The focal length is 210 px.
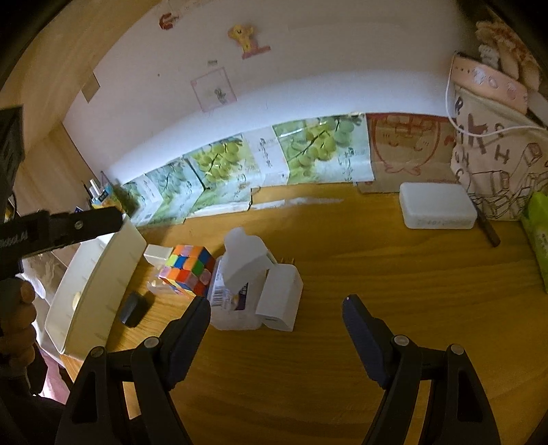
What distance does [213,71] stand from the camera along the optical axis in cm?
24.9

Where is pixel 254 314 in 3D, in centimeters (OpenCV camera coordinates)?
(-2.2, 6.8, 19.2)

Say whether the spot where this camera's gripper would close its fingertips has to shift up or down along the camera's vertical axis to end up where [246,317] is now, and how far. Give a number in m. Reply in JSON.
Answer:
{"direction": "down", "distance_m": 0.035}

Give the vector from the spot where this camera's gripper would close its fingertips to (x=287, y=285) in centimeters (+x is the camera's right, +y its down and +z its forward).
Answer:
(0.8, 0.2, 5.8)

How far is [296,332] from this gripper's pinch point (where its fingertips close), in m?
0.089

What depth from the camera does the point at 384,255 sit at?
0.726ft

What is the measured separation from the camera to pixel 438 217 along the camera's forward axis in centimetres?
20.0

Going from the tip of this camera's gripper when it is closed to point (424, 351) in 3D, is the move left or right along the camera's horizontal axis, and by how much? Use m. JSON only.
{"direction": "right", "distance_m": 0.061}

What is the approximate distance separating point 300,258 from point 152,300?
241 mm

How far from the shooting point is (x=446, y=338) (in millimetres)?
138

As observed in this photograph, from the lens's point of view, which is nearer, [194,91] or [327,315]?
[327,315]

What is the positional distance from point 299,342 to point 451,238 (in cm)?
22.1

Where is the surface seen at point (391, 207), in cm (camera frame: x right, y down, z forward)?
(15.9, -4.8, 26.0)

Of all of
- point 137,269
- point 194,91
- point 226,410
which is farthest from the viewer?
point 137,269

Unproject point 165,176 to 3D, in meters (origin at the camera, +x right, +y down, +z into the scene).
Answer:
(-0.273, -0.162, 0.449)

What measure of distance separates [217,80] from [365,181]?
29.5 cm

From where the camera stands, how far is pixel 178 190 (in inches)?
18.95

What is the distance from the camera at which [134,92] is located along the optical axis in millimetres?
276

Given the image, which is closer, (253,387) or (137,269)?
(253,387)

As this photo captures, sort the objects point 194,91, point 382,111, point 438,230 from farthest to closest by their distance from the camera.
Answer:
point 194,91, point 382,111, point 438,230

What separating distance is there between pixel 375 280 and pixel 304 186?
0.205 meters

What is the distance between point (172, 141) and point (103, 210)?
345 mm

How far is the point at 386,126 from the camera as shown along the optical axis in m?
0.268

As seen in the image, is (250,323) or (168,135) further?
(168,135)

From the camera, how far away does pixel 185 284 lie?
0.218 m

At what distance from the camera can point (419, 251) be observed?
0.680ft

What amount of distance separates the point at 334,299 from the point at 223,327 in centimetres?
12.2
